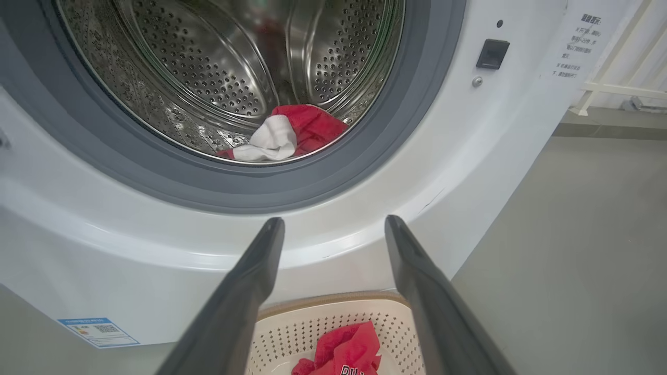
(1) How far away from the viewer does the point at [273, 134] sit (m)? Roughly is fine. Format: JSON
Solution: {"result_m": 0.33}
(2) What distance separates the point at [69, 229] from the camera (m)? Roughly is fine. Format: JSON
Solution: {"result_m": 0.23}
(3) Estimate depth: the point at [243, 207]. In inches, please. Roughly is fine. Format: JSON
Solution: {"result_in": 11}
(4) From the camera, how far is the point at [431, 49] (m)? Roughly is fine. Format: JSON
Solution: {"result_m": 0.19}
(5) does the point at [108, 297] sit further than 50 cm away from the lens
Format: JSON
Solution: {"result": false}
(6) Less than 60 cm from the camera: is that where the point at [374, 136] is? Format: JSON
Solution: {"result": true}
